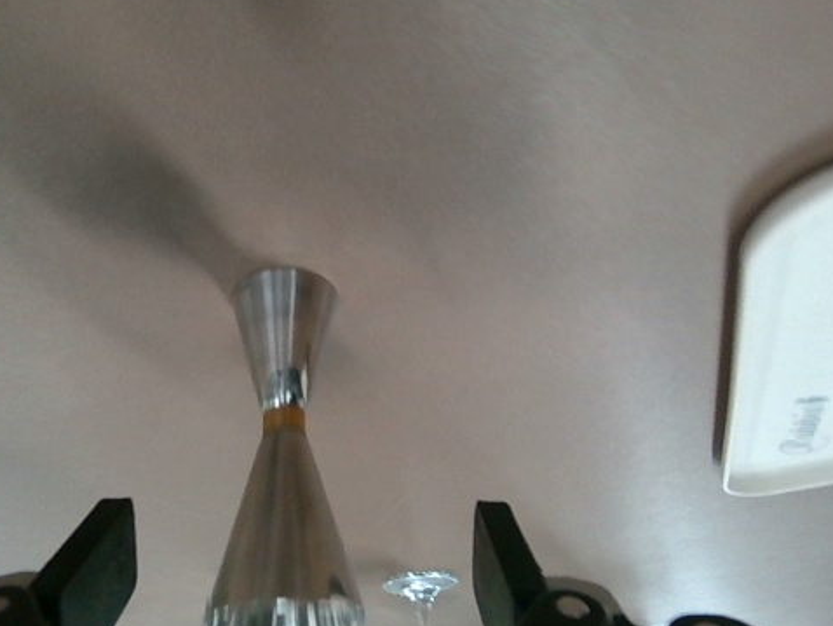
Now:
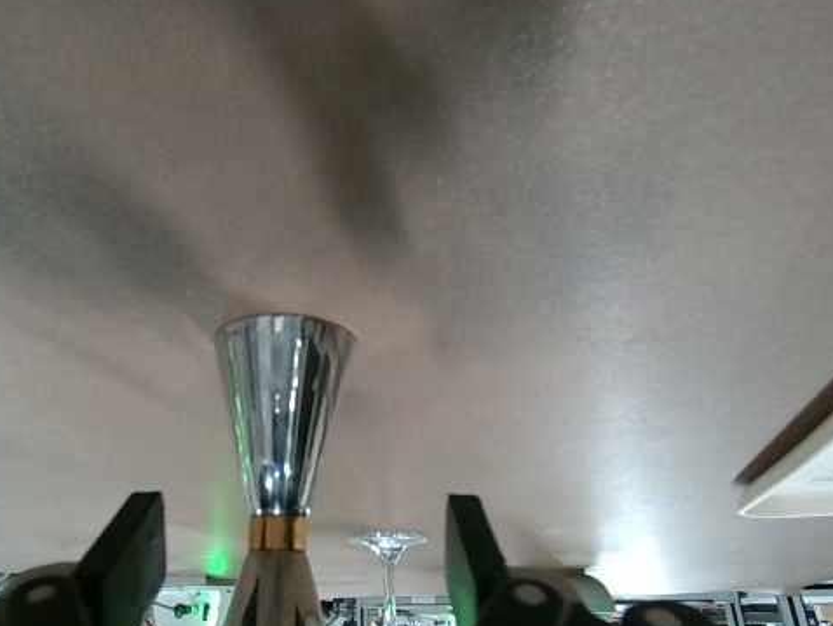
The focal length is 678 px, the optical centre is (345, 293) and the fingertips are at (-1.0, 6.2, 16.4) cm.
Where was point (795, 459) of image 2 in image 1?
[741, 409]
